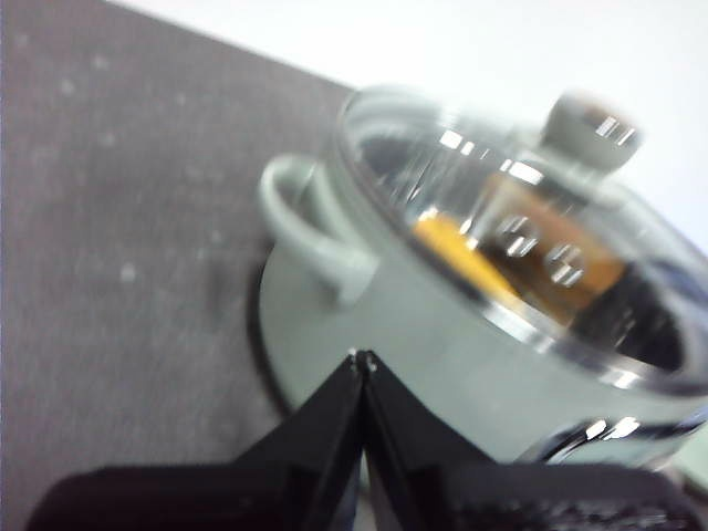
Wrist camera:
**please estimate depth for the spot at (485, 511)
A rough figure will do.**
5 centimetres

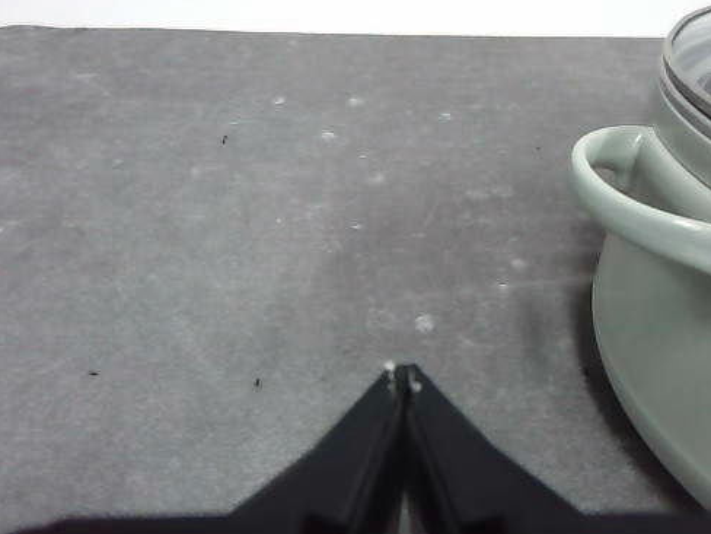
**please estimate depth for the bare dark grey table at (219, 225)
A rough figure will do.**
41 centimetres

